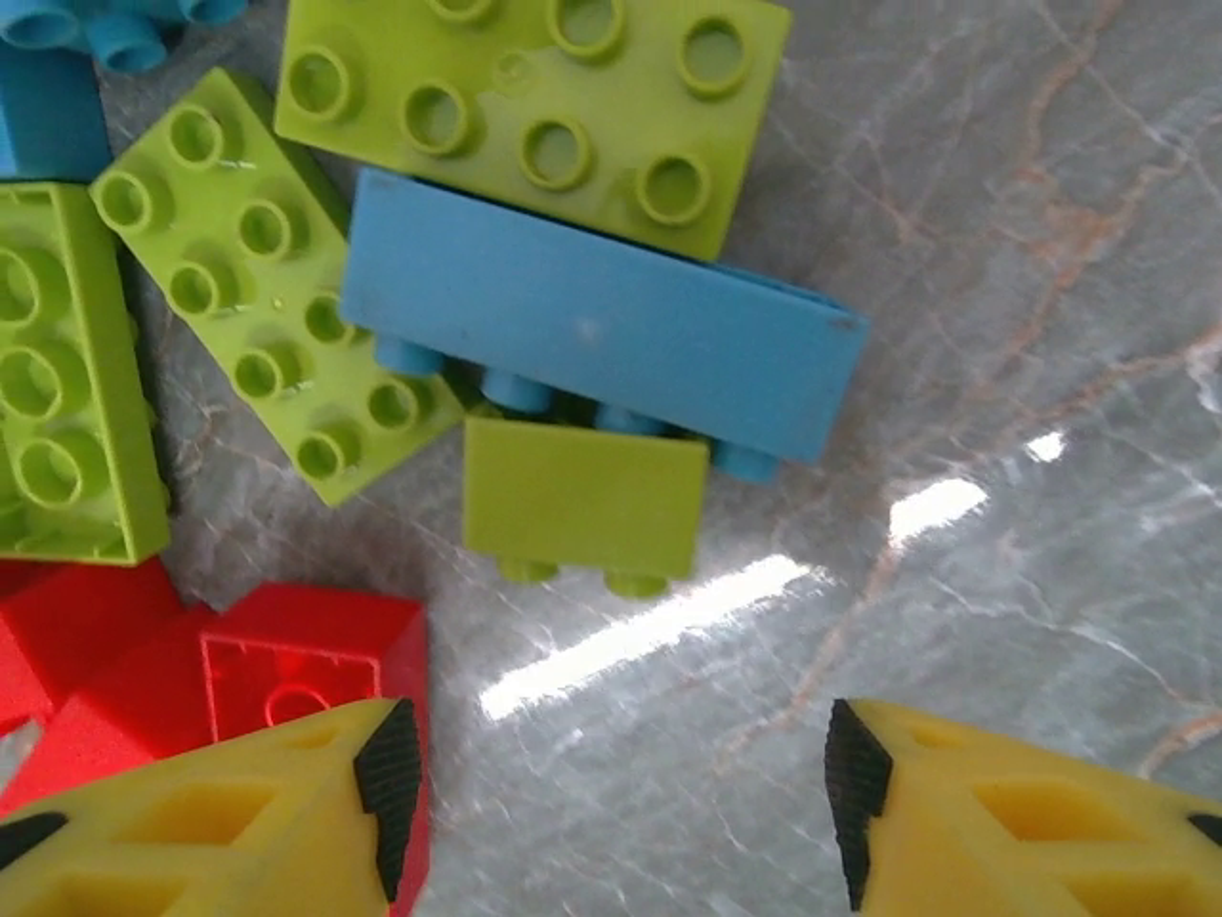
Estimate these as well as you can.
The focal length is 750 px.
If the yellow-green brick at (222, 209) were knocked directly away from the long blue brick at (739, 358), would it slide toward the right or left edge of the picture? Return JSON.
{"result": "left"}
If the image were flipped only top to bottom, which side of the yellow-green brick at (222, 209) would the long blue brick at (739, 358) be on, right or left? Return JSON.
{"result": "right"}
